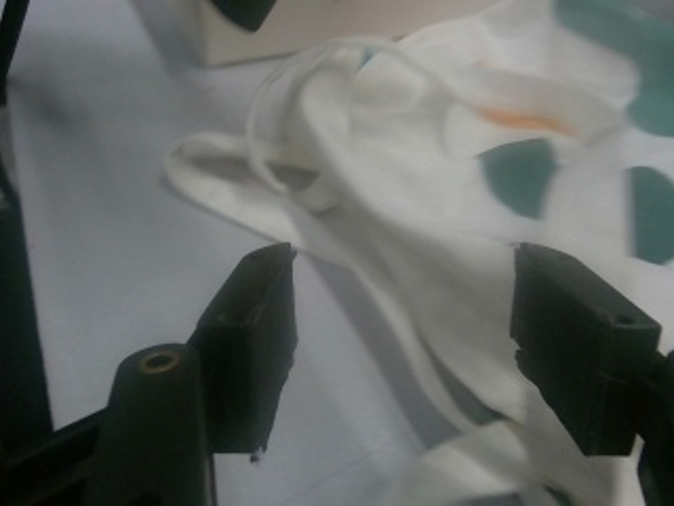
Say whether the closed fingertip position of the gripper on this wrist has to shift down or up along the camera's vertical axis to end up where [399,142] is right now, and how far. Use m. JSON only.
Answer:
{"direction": "up", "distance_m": 0.069}

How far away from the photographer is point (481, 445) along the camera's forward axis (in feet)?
0.447

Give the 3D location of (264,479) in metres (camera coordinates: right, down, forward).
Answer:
(-0.024, 0.077, 0.156)

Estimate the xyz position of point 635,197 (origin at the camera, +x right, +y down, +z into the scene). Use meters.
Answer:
(0.152, -0.028, 0.223)

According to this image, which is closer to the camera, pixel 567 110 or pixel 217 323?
pixel 217 323

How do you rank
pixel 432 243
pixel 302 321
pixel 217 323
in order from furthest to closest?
pixel 302 321 > pixel 432 243 > pixel 217 323

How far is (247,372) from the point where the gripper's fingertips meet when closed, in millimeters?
52

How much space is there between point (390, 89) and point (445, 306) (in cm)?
16.8

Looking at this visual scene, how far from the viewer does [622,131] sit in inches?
10.37

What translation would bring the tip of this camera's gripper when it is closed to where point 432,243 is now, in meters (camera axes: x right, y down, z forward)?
(0.020, -0.010, 0.054)

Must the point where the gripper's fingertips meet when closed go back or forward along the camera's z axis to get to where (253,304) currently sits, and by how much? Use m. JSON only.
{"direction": "back", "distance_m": 0.036}

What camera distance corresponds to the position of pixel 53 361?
0.183 m

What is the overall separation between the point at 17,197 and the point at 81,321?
9.4 centimetres

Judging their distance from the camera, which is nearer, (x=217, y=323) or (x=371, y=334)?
(x=217, y=323)

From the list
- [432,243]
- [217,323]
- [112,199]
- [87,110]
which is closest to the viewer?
[217,323]

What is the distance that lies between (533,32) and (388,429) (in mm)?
305

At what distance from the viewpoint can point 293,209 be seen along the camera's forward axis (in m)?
0.236

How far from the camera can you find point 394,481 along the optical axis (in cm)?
15.6

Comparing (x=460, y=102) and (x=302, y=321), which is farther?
(x=460, y=102)

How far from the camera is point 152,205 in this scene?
24.1cm

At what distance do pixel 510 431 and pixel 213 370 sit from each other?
10.3cm

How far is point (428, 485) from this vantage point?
0.416 feet

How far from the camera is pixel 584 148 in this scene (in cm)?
24.5

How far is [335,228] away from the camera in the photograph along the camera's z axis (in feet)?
0.747

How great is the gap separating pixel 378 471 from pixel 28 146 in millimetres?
257

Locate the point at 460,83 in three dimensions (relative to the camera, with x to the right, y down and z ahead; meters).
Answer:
(0.079, -0.108, 0.287)

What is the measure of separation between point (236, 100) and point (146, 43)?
10.6 cm
